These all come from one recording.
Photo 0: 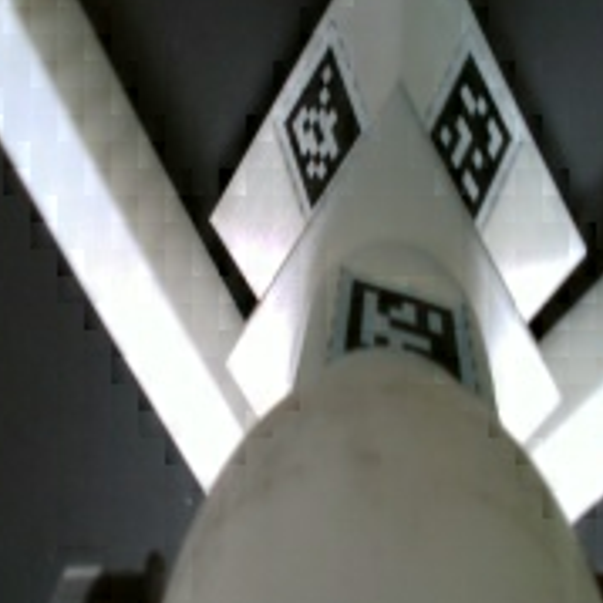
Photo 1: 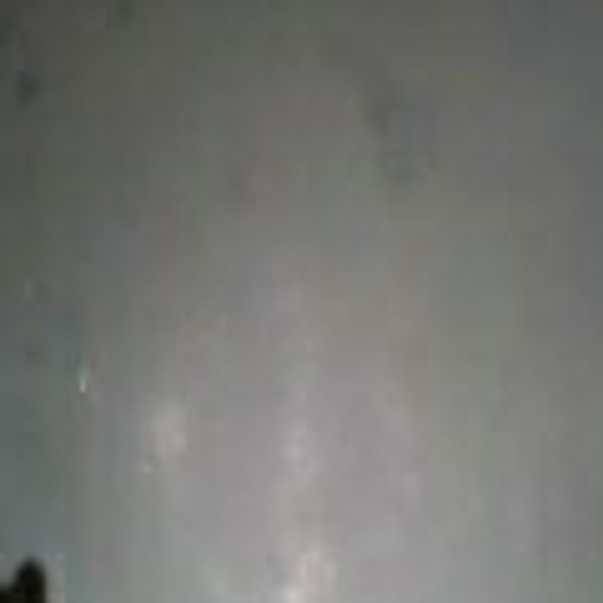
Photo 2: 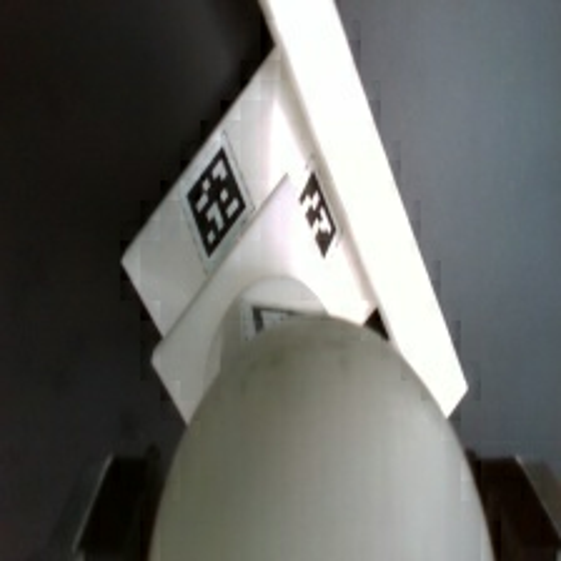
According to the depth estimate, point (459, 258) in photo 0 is 116 millimetres from the camera.
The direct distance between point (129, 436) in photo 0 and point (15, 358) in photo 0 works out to 47 millimetres.
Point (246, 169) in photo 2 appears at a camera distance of 165 millimetres.
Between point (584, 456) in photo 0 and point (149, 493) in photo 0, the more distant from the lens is point (149, 493) in photo 0.
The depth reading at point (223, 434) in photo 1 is 164 millimetres.
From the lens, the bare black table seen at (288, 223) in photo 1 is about 151 millimetres away.
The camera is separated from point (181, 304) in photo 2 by 170 millimetres.
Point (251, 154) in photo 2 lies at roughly 165 millimetres from the camera.
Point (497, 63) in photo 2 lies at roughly 193 millimetres from the camera.
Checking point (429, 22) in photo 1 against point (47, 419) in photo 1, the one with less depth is point (429, 22) in photo 1.
